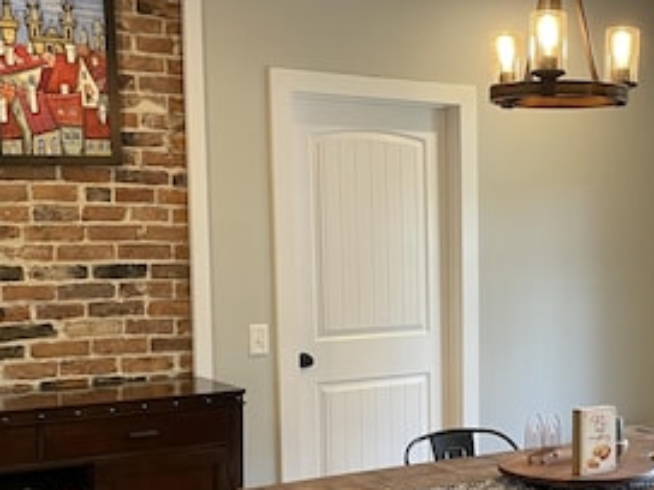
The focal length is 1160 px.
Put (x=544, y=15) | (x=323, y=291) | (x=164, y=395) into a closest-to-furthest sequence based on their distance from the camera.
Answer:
1. (x=544, y=15)
2. (x=164, y=395)
3. (x=323, y=291)

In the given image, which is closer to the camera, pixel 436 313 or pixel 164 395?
pixel 164 395

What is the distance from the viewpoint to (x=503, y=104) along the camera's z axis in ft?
9.94

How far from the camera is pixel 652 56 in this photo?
5.79 metres

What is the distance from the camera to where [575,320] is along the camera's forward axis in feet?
18.2

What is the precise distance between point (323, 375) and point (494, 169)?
1.24 metres

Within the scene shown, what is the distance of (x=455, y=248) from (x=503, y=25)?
3.43ft

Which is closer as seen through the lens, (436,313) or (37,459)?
(37,459)

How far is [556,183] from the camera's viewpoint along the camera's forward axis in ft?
18.0

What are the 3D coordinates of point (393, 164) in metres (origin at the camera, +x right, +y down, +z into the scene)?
(0.30, -0.35, 5.13)

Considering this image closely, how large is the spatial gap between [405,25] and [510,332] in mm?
1471

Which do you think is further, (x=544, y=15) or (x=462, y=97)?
(x=462, y=97)

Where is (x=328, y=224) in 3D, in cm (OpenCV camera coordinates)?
(1, -8, 496)

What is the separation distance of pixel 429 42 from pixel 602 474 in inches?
103

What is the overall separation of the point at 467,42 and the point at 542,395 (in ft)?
5.54

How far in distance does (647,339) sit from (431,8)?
2017 millimetres

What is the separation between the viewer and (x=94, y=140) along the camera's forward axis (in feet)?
14.7

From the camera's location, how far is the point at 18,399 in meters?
4.07

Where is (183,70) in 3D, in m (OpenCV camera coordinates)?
(-0.53, -0.66, 4.65)

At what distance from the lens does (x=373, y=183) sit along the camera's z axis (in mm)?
5072

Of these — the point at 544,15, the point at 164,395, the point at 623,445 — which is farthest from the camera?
the point at 164,395

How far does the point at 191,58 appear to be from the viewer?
4644 millimetres

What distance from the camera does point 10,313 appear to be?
14.2ft
